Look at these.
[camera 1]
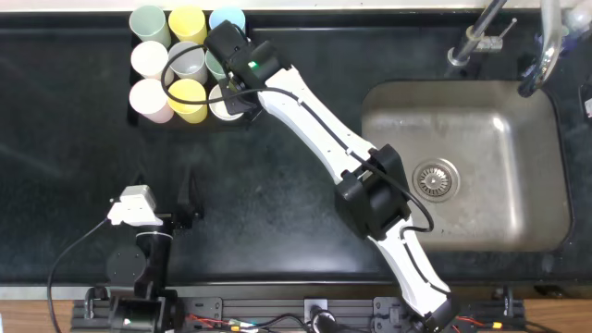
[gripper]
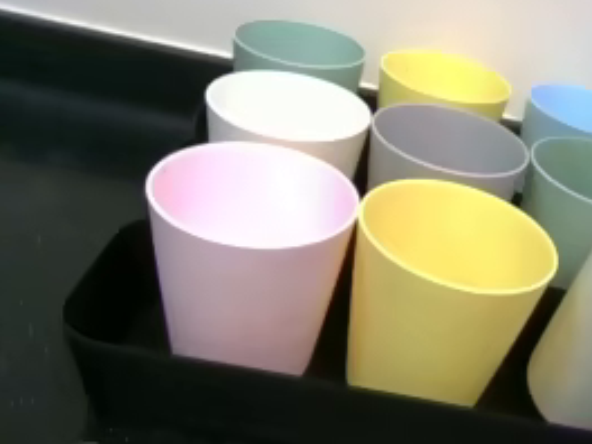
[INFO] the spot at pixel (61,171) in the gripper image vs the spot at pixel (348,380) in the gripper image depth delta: 149 mm
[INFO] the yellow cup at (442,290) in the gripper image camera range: 253 mm
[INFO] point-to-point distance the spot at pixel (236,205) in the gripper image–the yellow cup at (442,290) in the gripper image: 104 mm
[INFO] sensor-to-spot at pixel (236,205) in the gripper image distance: 318 mm
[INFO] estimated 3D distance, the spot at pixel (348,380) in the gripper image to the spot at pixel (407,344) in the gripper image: 52 mm
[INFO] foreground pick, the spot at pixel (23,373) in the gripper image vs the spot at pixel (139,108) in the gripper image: the spot at pixel (23,373) in the gripper image
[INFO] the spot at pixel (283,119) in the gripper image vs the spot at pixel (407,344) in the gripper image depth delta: 115 mm
